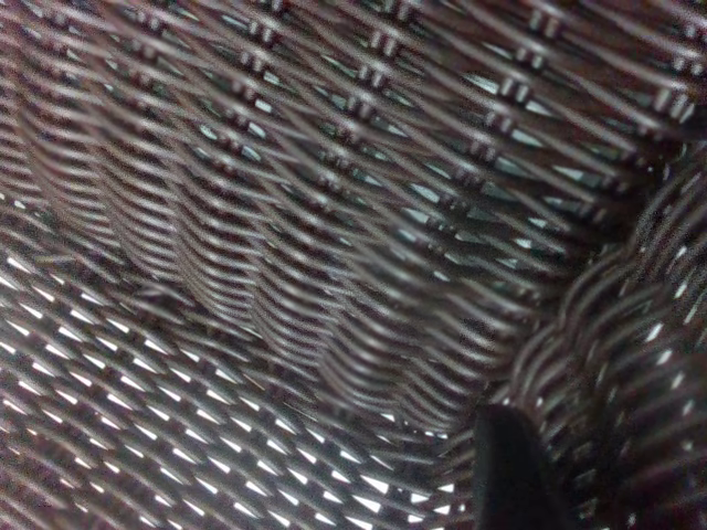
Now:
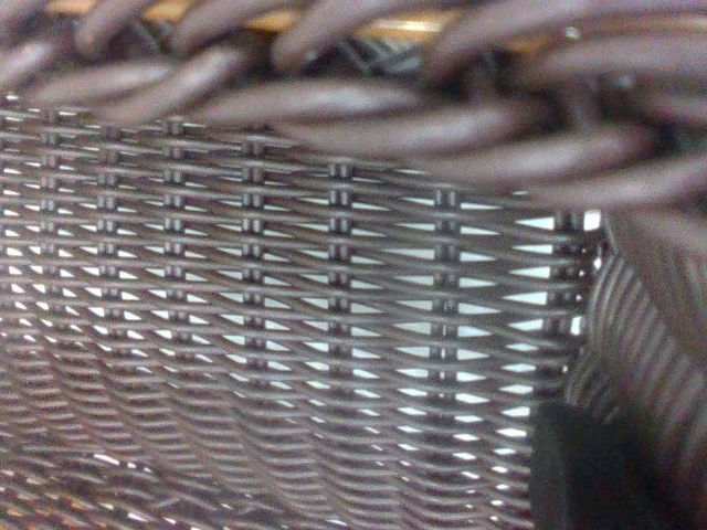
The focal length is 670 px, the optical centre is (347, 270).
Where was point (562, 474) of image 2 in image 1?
on the gripper
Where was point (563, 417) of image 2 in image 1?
on the gripper
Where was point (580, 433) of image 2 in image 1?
on the gripper
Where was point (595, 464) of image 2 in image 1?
on the gripper
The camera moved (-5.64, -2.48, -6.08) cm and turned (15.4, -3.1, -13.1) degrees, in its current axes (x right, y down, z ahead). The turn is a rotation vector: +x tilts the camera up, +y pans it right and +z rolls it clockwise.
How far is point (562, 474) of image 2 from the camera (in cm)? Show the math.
In image 1: it moves with the camera, so can't triangulate
Estimated depth ≈ 10.2 cm
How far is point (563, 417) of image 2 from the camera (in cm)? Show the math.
In image 1: it moves with the camera, so can't triangulate
Estimated depth ≈ 11.6 cm
